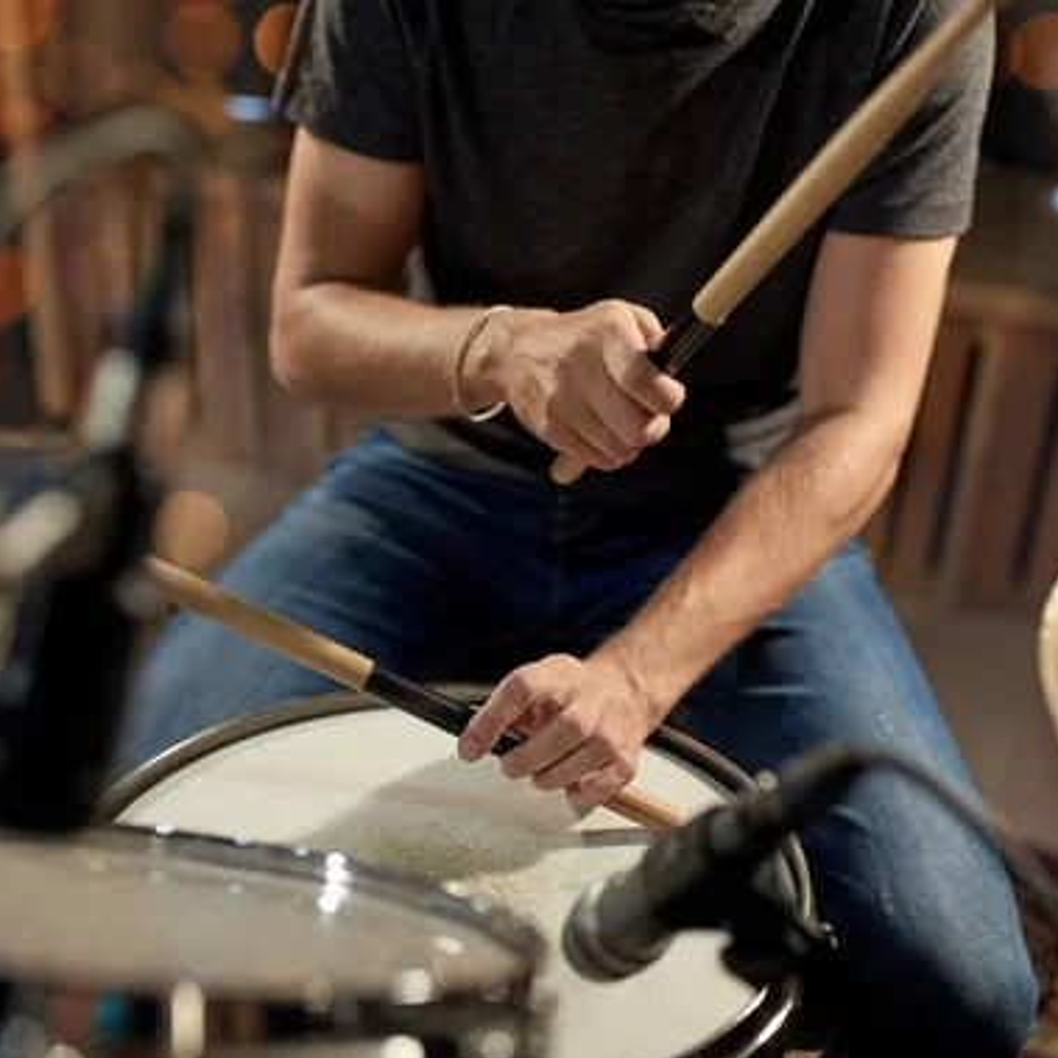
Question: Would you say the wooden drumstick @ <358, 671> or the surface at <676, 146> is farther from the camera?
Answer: The surface at <676, 146>.

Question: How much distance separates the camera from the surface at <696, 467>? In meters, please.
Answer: 1.408m.

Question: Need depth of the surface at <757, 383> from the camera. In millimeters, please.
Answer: 1420mm.

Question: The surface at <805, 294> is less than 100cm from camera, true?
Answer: No.

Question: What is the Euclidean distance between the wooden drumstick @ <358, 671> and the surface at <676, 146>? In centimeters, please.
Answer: 42.0cm.

